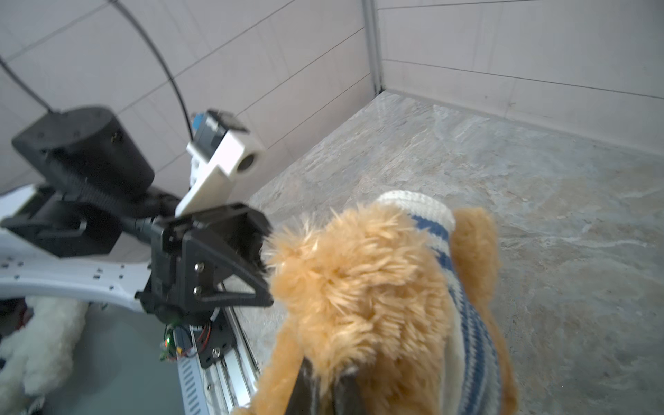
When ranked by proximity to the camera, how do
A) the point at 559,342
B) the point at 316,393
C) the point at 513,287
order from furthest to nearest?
the point at 513,287, the point at 559,342, the point at 316,393

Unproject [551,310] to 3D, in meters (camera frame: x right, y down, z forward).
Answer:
(0.316, 0.109, 0.317)

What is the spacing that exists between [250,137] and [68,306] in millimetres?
719

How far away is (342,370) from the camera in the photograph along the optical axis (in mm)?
70

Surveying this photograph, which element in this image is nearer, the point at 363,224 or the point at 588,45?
the point at 363,224

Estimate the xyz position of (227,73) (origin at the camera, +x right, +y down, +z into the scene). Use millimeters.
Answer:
(-227, -347, 575)

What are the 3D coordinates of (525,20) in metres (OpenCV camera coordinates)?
(0.380, -0.353, 0.435)

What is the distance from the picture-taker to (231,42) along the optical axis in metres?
0.549

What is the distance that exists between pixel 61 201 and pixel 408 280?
0.981 ft

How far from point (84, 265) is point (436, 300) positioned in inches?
18.44

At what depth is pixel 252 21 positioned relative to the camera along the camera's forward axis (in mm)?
551

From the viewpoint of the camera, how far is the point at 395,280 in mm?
80

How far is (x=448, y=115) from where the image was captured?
23.76 inches

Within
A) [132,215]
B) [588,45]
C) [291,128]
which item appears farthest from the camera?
[291,128]

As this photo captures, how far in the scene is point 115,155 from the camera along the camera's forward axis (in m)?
0.186

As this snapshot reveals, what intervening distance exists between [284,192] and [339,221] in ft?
1.863

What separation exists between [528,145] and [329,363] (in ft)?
2.010

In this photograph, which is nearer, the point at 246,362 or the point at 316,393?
the point at 316,393

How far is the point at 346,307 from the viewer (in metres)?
0.078

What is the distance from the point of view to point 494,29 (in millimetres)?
477

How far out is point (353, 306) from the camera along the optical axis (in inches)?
3.07

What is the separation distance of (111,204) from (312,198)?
0.420 m
